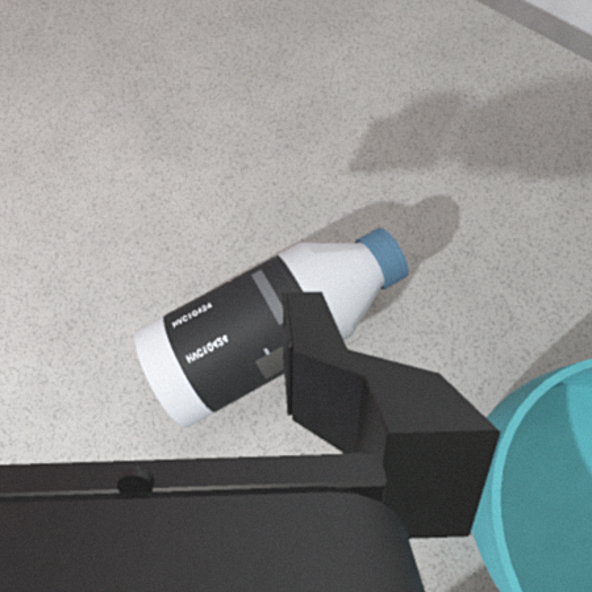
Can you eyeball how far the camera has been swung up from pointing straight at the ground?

about 17 degrees

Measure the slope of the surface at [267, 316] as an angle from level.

about 11 degrees

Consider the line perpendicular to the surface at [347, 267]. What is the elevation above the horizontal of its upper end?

about 61 degrees

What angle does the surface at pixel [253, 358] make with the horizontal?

about 41 degrees

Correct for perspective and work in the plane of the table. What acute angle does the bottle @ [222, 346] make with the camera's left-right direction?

about 29 degrees

